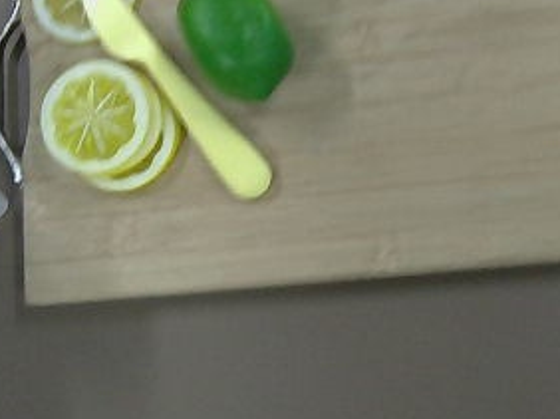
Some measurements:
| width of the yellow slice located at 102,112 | 6.3 centimeters |
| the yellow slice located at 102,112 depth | 46.3 centimeters |
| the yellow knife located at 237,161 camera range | 45.3 centimeters |
